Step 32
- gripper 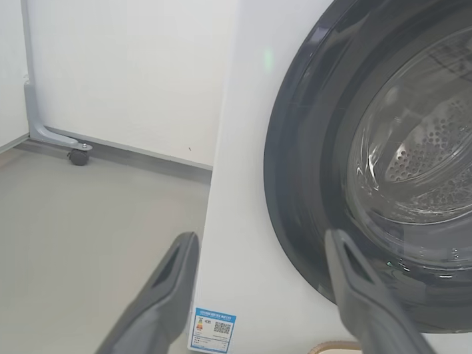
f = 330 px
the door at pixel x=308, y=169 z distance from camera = 338 millimetres
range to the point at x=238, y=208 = 401 millimetres
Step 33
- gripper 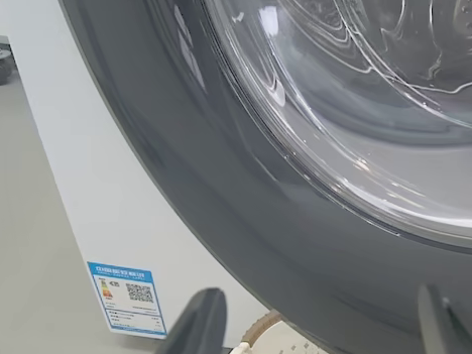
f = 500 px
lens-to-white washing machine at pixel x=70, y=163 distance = 404 millimetres
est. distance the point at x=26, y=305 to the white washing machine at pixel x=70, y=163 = 269 millimetres
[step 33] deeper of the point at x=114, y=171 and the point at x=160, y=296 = the point at x=160, y=296
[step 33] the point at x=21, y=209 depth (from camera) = 727 millimetres
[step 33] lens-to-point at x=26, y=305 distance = 593 millimetres
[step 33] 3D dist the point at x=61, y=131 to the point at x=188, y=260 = 147 millimetres
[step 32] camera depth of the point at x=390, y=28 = 268 millimetres
